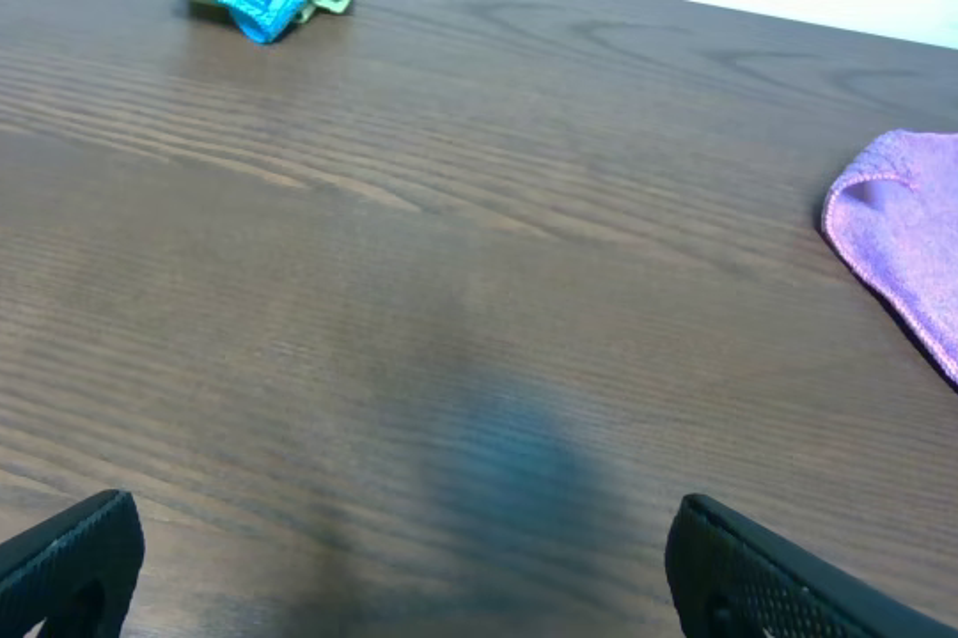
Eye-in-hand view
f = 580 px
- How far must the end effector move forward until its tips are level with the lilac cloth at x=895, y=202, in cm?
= 27.8
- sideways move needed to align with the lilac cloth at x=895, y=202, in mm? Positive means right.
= 305
